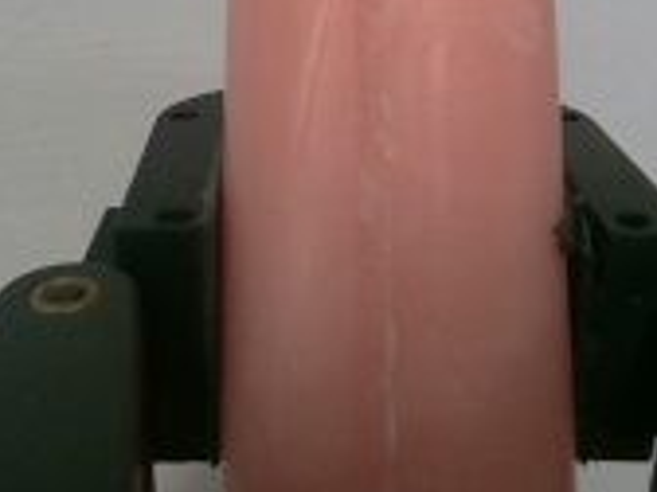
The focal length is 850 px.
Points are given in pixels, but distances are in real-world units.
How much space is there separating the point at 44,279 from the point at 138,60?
78 millimetres

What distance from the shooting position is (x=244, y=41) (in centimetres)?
8.8

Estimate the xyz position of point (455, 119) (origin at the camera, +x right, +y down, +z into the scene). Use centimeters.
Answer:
(1.2, -1.2, 8.1)

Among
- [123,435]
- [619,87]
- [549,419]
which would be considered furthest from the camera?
[619,87]

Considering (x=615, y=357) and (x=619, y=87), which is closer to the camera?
(x=615, y=357)

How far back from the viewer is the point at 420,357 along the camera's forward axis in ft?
0.259

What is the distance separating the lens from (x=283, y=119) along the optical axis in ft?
0.274

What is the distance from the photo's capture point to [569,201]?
0.288ft

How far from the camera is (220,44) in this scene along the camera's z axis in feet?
0.491

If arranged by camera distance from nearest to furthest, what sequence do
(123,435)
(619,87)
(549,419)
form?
(123,435)
(549,419)
(619,87)

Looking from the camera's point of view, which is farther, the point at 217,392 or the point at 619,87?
the point at 619,87

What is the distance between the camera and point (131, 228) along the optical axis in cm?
8.0

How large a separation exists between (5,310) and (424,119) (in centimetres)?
4.2

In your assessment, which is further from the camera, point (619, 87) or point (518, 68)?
point (619, 87)

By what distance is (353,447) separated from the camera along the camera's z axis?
0.258 ft

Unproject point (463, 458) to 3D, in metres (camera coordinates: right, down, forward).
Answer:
(0.012, 0.019, 0.078)

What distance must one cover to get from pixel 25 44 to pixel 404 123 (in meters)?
0.092

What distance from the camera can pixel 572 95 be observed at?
0.509ft

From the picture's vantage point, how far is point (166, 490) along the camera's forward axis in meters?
0.137

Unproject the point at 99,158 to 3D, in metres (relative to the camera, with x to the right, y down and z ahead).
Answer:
(-0.039, -0.015, 0.145)

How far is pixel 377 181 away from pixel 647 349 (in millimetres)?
30
